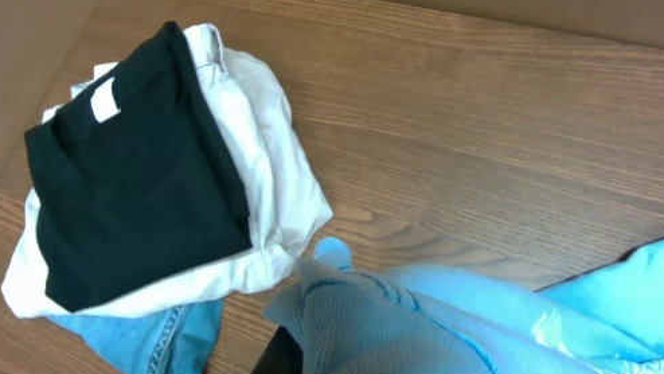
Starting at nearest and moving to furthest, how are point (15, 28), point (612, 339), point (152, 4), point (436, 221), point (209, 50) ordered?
1. point (612, 339)
2. point (209, 50)
3. point (436, 221)
4. point (15, 28)
5. point (152, 4)

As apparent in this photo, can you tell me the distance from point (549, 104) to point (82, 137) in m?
0.460

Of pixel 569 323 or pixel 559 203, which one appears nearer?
pixel 569 323

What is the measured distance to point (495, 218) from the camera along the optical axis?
16.77 inches

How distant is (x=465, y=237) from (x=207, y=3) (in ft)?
1.448

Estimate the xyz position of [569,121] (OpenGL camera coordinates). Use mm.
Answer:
(237, 65, -444)

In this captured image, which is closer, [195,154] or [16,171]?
[195,154]

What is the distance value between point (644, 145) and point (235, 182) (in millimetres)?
386

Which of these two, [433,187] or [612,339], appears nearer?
[612,339]

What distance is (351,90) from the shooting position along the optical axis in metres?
0.496

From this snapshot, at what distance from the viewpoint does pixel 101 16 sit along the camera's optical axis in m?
0.600

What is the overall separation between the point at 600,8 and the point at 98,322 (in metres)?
0.579

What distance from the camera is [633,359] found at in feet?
1.129

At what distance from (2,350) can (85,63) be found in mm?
366

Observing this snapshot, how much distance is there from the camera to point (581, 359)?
0.337m

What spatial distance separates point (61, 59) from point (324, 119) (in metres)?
0.384

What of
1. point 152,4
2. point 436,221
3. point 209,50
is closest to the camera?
point 209,50

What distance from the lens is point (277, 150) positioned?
0.418 meters

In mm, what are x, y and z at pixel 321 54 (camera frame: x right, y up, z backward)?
(-12, 157, -518)

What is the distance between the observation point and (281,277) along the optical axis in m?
0.404

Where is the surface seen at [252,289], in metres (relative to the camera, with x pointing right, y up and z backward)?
(-0.076, -0.097, -0.412)

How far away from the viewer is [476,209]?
432 mm

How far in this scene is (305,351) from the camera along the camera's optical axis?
7.8cm
